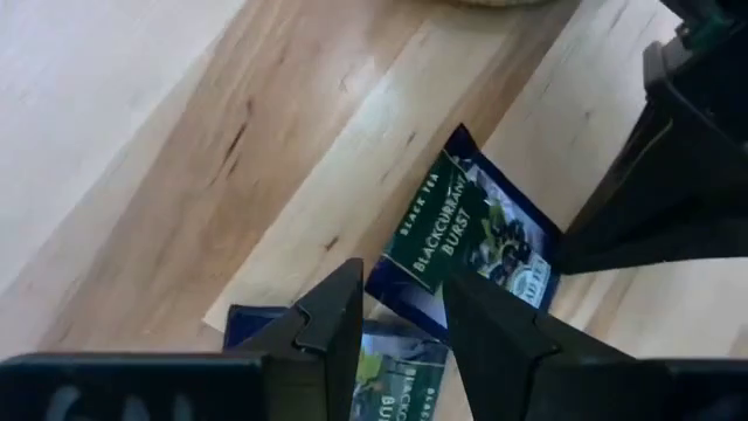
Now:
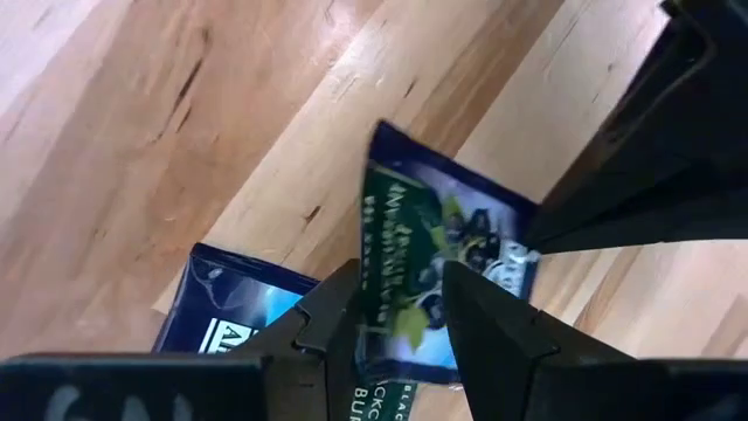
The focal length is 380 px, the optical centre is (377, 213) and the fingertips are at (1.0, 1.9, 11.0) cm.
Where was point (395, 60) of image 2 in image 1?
[397, 118]
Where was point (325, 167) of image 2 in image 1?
[341, 206]
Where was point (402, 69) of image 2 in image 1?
[403, 125]
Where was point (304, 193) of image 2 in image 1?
[324, 227]
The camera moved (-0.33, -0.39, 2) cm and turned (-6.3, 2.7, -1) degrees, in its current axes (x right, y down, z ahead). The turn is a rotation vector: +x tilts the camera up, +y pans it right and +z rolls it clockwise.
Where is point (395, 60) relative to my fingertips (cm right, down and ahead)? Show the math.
Match in image 1: (397, 118)
Lens distortion: small
With the camera's turn undone = (397, 118) rotated by (6.3, -2.7, 1) degrees = (382, 73)
Disparity in x = 382 - 395 = -13 px
Pixels from centre = 382 - 377 = 5 px
Depth = (focal length · move right - pixels from centre · move ahead) / disparity = (380 · (-0.33) - 5 · 2) / (-13) = (-125.4 - 10) / (-13) = -135.4 / (-13) = 10.4 cm
Right of the camera = (x - centre x) · depth / focal length = (395 - 377) · 10.4 / 380 = 0.5 cm
Down from the camera = (y - centre y) · depth / focal length = (60 - 213) · 10.4 / 380 = -4.2 cm
Offset = (right, down, depth) - fingertips = (0.5, -4.2, 10.4) - (1.0, 1.9, 11.0) = (-0.5, -6.1, -0.6) cm
Between the fingers? no
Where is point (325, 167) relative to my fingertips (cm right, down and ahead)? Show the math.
Match in image 1: (341, 206)
Lens distortion: small
With the camera's turn undone = (341, 206) rotated by (6.3, -2.7, 1) degrees = (323, 163)
Disparity in y = 163 - 167 = -4 px, too small to triangulate
Depth ≈ 9.7 cm
Right of the camera = (x - centre x) · depth / focal length = (325 - 377) · 9.7 / 380 = -1.3 cm
Down from the camera = (y - centre y) · depth / focal length = (167 - 213) · 9.7 / 380 = -1.2 cm
Offset = (right, down, depth) - fingertips = (-1.3, -1.2, 9.7) - (1.0, 1.9, 11.0) = (-2.3, -3.1, -1.3) cm
Between the fingers? no
